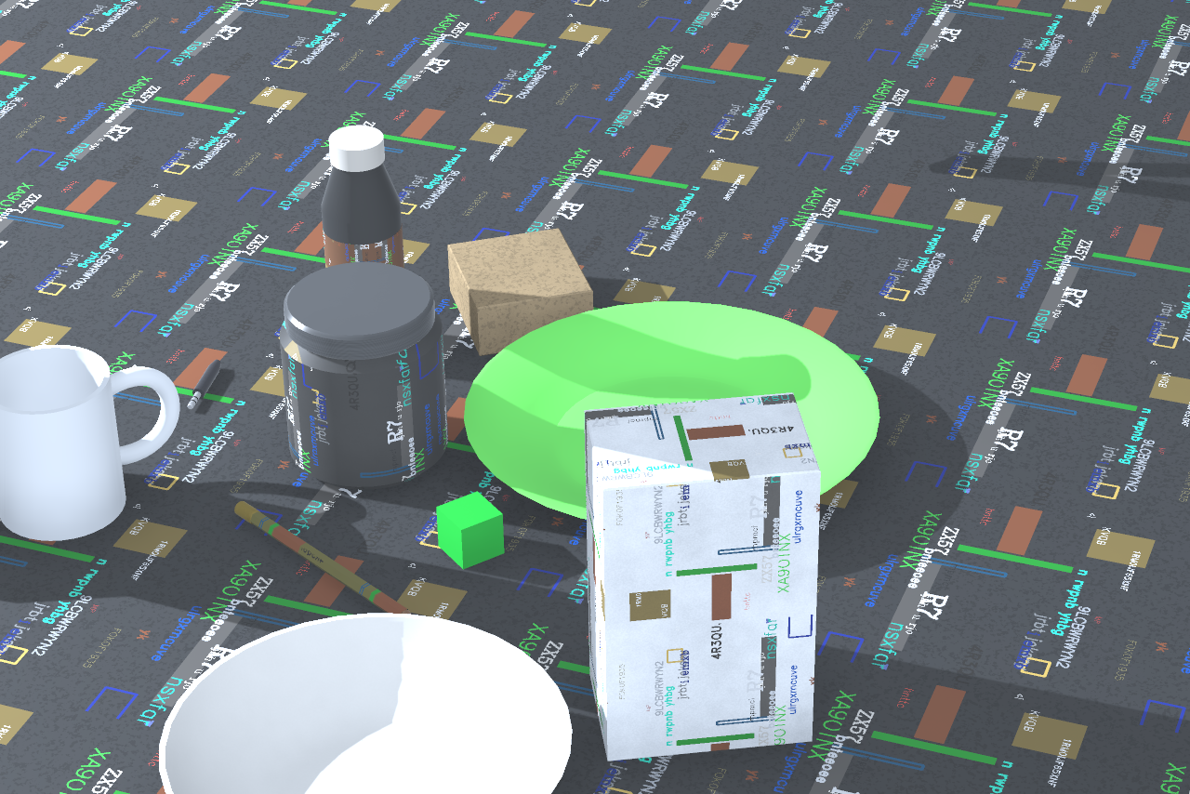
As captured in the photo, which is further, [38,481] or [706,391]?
[706,391]

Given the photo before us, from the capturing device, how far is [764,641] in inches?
51.27

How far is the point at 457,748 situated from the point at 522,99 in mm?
671

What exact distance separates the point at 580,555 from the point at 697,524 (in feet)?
0.696

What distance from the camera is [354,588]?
4.716ft

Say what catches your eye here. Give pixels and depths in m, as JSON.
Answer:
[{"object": "cube", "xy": [470, 530], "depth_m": 1.448}, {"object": "plug", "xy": [204, 382], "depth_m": 1.598}]

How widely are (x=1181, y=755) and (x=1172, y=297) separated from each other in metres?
0.415

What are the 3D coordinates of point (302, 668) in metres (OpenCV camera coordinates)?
(-0.138, 0.129, 1.355)

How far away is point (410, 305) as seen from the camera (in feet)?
4.887

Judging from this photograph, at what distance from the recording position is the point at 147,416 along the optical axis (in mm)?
1581

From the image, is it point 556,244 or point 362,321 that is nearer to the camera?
point 362,321

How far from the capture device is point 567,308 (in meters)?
1.627

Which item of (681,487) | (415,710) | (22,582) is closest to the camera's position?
(681,487)

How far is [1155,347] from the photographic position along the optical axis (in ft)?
5.331

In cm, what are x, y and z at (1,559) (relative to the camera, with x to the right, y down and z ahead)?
(-30.5, 8.3, 147.1)

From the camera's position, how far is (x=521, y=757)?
130.9 cm

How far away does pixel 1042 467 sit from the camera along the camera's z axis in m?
1.526

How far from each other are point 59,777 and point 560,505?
0.969 feet
